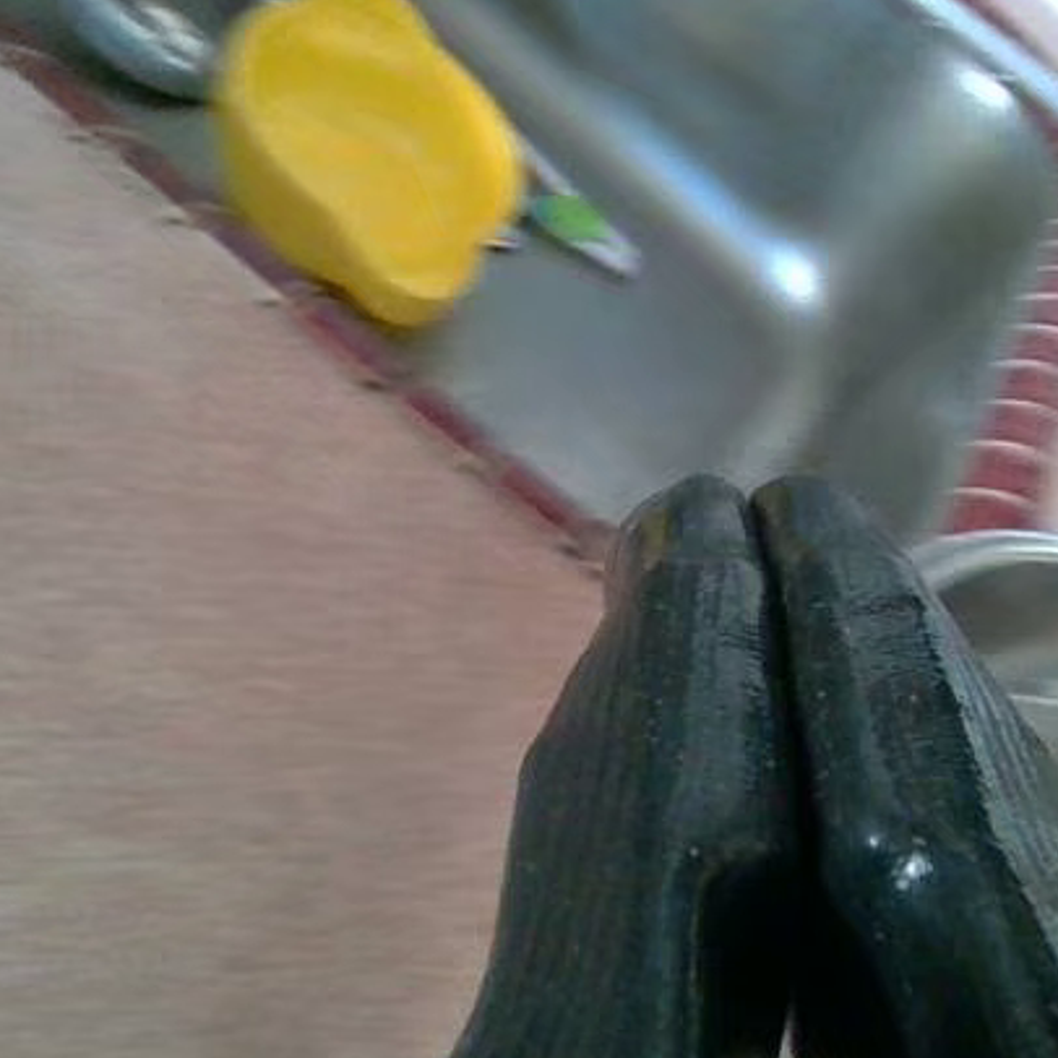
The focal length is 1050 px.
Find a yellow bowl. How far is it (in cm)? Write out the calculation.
Position in the image: (368, 157)
Opposite edges: (248, 13), (473, 282)
Size in the image = √((473 − 248)² + (282 − 13)²) = 351 px
Actual size ≈ 11.7 cm
Distance from the camera = focal length × actual size ÷ size in the image = 1050 × 11.7 ÷ 351 = 35.0 cm
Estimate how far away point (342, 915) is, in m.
0.115
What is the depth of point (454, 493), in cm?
15.4
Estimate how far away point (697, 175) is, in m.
0.470
